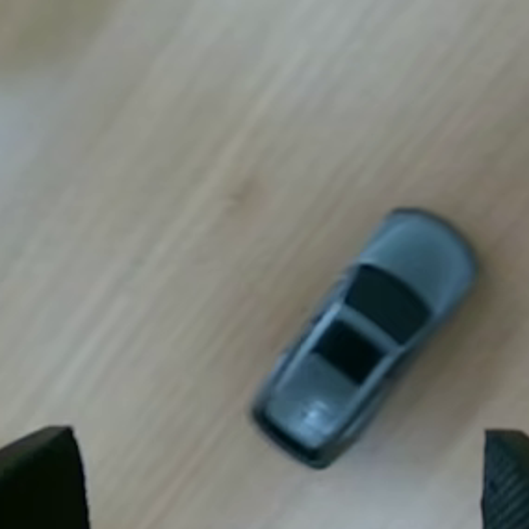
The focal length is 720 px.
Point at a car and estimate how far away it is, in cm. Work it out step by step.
Pixel: (416, 270)
Opposite edges: (280, 446), (450, 224)
Apparent size = sqrt((450 - 280)**2 + (446 - 224)**2) = 280 px
Actual size ~ 6.8 cm
Distance = focal length * actual size / apparent size = 720 * 6.8 / 280 = 17.5 cm
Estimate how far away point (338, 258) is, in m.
0.188
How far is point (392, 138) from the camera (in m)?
0.187
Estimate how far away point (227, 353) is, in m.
0.193
